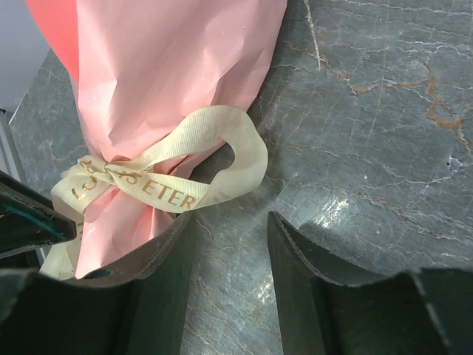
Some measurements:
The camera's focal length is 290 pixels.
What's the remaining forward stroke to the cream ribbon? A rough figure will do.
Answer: 2 cm
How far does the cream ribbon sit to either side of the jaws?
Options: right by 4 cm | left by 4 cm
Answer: left by 4 cm
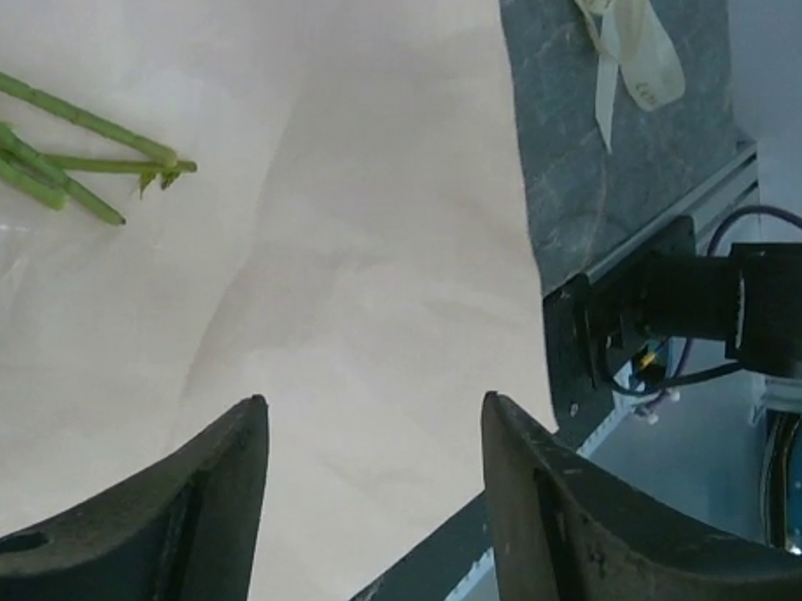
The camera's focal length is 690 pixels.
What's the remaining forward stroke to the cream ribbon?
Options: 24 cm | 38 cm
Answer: 38 cm
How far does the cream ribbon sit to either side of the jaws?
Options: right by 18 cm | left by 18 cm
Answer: right by 18 cm
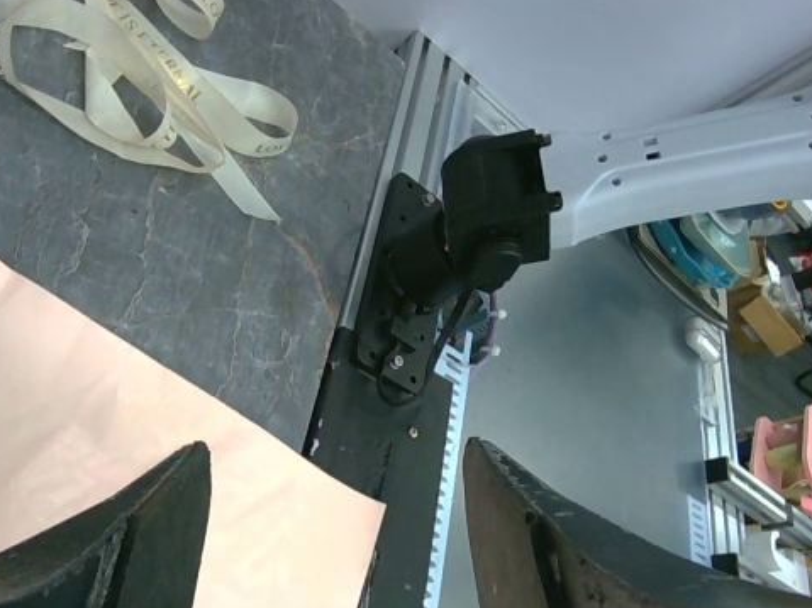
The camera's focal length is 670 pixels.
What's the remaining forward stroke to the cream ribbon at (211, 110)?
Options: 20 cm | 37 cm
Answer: 37 cm
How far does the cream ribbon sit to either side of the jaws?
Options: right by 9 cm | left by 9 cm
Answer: left by 9 cm
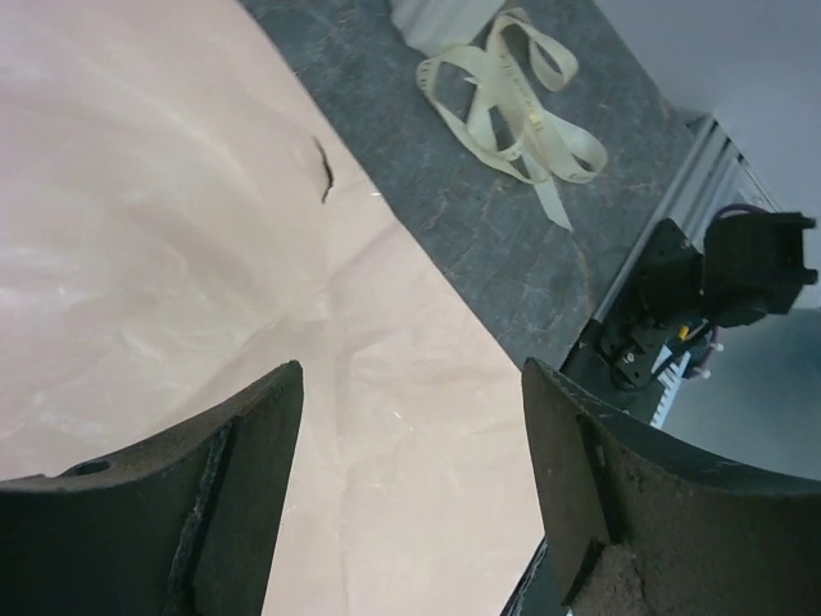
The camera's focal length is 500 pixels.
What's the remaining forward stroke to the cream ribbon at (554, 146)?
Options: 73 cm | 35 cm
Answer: 35 cm
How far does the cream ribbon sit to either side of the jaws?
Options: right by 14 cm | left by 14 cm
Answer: right by 14 cm
